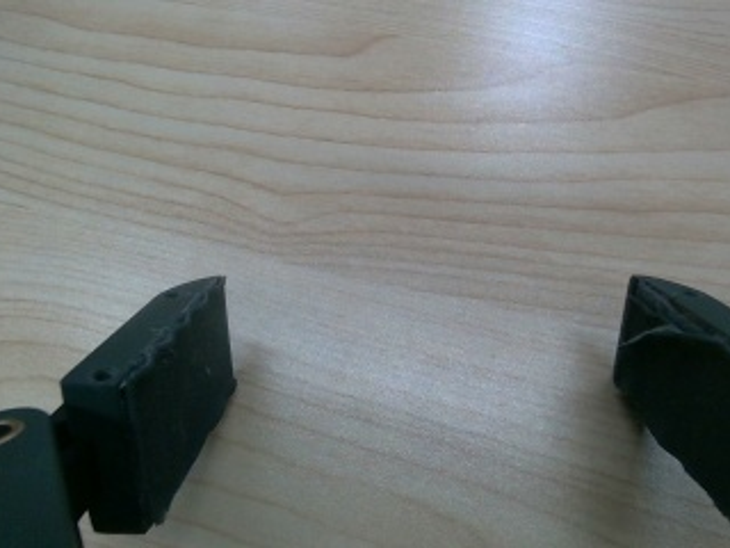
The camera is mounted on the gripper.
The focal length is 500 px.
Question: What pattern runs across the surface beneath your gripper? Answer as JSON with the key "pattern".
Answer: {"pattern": "wavy wood grain lines"}

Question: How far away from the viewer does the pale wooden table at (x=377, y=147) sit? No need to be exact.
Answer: about 14 centimeters

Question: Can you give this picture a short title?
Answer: Open gripper over a bare surface

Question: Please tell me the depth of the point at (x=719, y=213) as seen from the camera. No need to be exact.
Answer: about 12 centimeters

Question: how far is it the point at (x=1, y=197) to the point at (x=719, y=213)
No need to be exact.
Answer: about 19 centimeters

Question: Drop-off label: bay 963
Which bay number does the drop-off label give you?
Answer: The label gives bay 963.

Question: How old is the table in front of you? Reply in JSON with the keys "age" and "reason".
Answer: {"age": null, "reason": "I can't tell the table's age from a photo."}

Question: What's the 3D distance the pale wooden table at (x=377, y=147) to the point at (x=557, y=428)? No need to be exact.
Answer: about 8 centimeters

